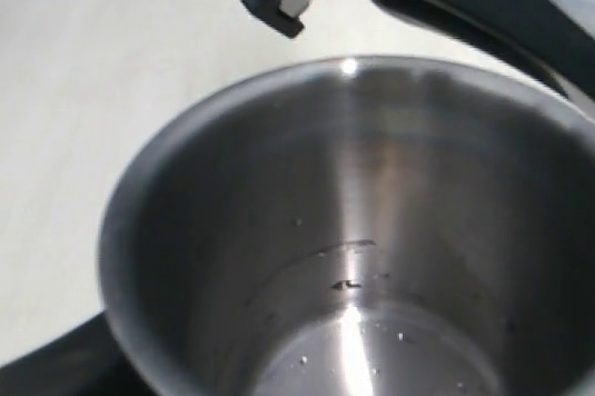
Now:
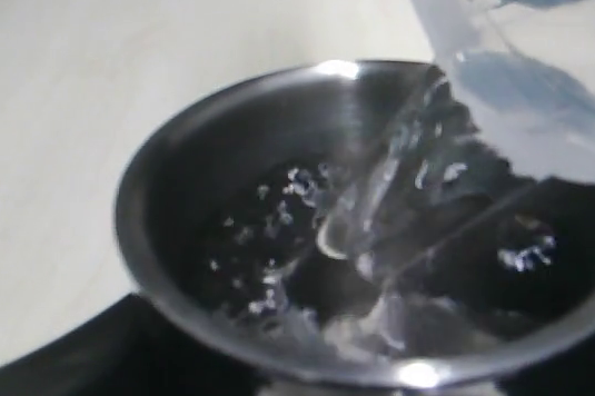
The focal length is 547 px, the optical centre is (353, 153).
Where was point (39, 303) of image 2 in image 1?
[63, 311]
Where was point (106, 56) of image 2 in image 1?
[99, 78]
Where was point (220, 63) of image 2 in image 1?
[208, 77]
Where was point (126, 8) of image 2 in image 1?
[113, 30]
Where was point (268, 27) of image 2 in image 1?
[250, 37]
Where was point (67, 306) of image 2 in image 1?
[88, 312]
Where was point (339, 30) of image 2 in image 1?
[318, 34]
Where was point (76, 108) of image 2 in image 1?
[77, 131]
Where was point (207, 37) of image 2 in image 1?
[193, 52]
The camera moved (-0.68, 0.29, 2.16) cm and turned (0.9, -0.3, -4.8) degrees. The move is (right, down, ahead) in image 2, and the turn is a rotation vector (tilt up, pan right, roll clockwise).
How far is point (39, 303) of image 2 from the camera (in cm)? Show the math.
In image 1: (63, 311)
Lens distortion: small
Corrected for the turn = (63, 311) rotated by (-0.9, 0.3, 4.8) degrees = (53, 295)
Parallax in x = 53 - 39 = 14 px
Pixels from centre = 53 - 353 = -300 px
Depth = (focal length × move right - pixels from centre × move ahead) / parallax = (547 × (-0.68) - (-300) × 2.16) / 14 = (-371.96 - (-648)) / 14 = 276.04 / 14 = 19.7 cm
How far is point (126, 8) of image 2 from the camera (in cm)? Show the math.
In image 1: (113, 30)
Lens distortion: small
Corrected for the turn = (113, 30) rotated by (-0.9, 0.3, 4.8) degrees = (128, 20)
Parallax in y = 20 - 8 = 12 px
Pixels from centre = 20 - 153 = -133 px
Depth = (focal length × move down - pixels from centre × move ahead) / parallax = (547 × 0.29 - (-133) × 2.16) / 12 = (158.63 - (-287.28)) / 12 = 445.91 / 12 = 37.2 cm
